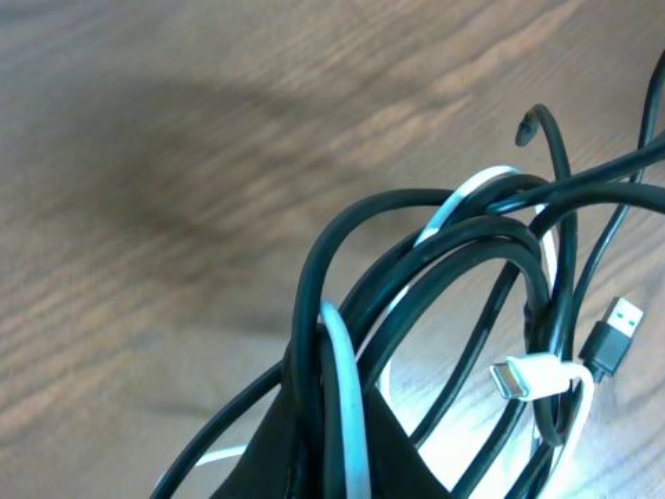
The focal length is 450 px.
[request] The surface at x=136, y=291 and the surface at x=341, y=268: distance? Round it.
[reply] About 13 centimetres.
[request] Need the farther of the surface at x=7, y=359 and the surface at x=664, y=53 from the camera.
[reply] The surface at x=664, y=53.
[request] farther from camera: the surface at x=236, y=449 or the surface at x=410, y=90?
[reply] The surface at x=410, y=90.
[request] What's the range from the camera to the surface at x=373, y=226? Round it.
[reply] About 30 centimetres.
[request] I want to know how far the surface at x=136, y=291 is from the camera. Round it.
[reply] About 28 centimetres.
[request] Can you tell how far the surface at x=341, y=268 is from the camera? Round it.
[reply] About 30 centimetres.
